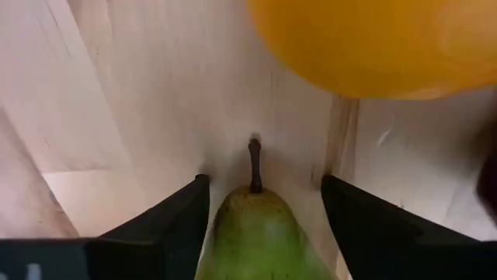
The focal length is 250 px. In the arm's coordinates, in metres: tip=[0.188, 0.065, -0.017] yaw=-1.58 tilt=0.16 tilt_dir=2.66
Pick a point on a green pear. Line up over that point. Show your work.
Green pear: at (256, 233)
Going straight down, the gripper lands at: (270, 184)
Gap right in the picture ≈ -0.005 m
Gap up in the picture ≈ -0.005 m
Picture right, in the arm's axes = (cos(yaw), sin(yaw)) = (cos(-1.58), sin(-1.58)) = (-0.009, -1.000)
Picture up, in the arm's axes = (-sin(yaw), cos(yaw)) = (1.000, -0.009)
Move = gap right × picture right + gap up × picture up = -0.005 × (-0.009, -1.000) + (-0.005) × (1.000, -0.009) = (-0.005, 0.005) m
Goal = tip + move = (0.188, 0.065) + (-0.005, 0.005) = (0.183, 0.070) m
Distance to move = √((-0.005)² + 0.005²) = 0.007 m
Lined up already (within 0.02 m)? 0.007 < 0.02, so yes
